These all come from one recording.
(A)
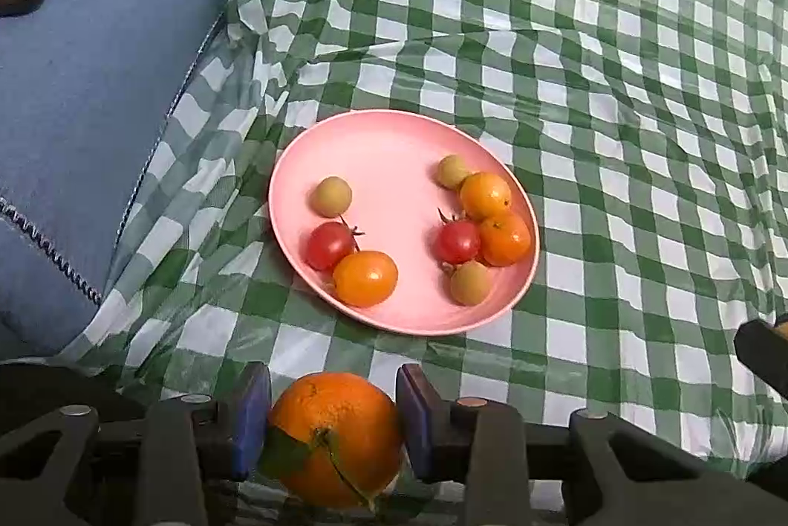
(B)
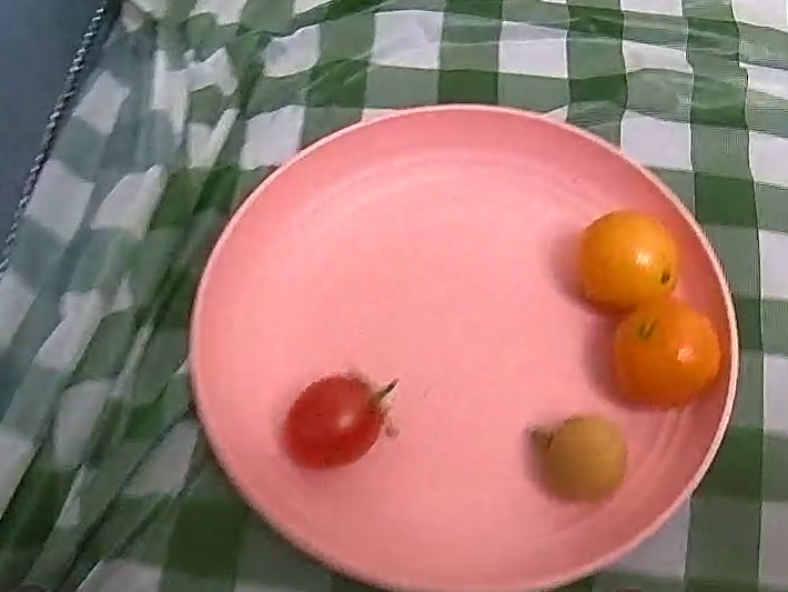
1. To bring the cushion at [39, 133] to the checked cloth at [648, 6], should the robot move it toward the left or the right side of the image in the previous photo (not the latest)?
right
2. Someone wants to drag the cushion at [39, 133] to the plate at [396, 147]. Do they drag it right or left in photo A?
right
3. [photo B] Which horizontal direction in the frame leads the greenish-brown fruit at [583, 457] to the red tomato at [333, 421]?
left
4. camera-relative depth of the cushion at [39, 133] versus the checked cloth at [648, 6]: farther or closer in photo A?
closer
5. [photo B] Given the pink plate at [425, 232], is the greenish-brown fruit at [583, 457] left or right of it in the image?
right
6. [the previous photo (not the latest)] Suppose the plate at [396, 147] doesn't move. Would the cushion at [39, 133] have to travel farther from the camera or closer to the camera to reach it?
farther
